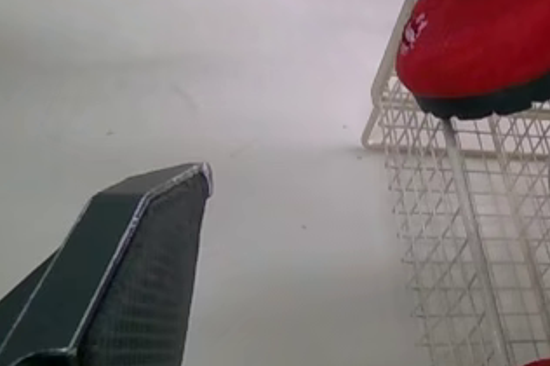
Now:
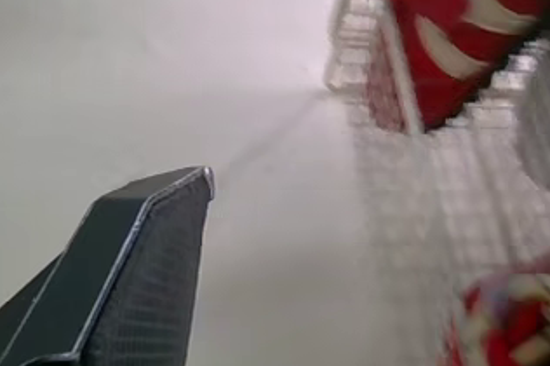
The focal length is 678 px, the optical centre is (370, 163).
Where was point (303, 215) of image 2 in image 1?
[340, 276]
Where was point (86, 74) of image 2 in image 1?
[125, 121]
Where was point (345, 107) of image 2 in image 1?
[382, 165]
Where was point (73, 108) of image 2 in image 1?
[111, 157]
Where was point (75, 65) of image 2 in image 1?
[115, 112]
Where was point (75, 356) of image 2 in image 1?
on the gripper
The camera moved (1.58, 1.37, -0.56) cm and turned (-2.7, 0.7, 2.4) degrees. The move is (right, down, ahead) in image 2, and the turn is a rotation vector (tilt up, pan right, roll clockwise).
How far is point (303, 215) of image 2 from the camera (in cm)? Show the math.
Match in image 1: (340, 276)
Lens distortion: small
Without the rotation = (340, 276) rotated by (2.7, -0.7, -2.4) degrees = (336, 245)
Shift in x = 336 − 303 = 33 px
Pixels from centre = 336 − 370 = -34 px
Depth = (focal length × move right − pixels from centre × move ahead) ÷ shift = (678 × 1.58 − (-34) × (-0.56)) ÷ 33 = (1071.24 − 19.04) ÷ 33 = 1052.2 ÷ 33 = 31.9 cm
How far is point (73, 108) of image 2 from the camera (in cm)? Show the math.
Match in image 1: (111, 157)
Lens distortion: small
Without the rotation = (111, 157) rotated by (2.7, -0.7, -2.4) degrees = (100, 136)
Shift in y = 136 − 108 = 28 px
Pixels from centre = 136 − 163 = -27 px
Depth = (focal length × move down − pixels from centre × move ahead) ÷ shift = (678 × 1.37 − (-27) × (-0.56)) ÷ 28 = (928.86 − 15.12) ÷ 28 = 913.74 ÷ 28 = 32.6 cm
